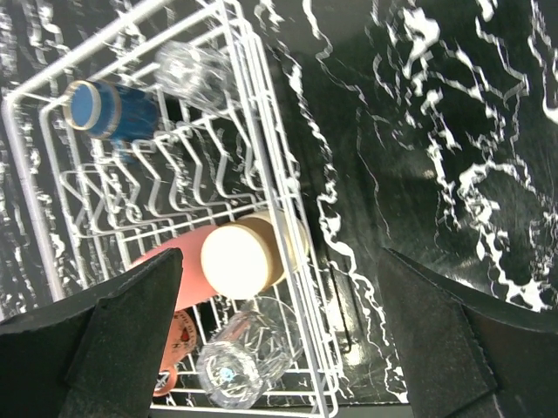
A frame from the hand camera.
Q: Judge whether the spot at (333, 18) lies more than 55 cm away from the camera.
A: no
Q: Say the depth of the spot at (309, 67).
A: 35.1 cm
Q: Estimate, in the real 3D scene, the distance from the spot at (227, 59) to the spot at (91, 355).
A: 33.1 cm
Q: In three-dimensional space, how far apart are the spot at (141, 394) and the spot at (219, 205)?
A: 32.0 cm
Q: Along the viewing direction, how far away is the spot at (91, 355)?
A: 8.0 cm
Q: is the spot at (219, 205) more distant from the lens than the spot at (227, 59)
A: yes
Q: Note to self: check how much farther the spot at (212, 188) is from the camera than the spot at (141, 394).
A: 31.3 cm
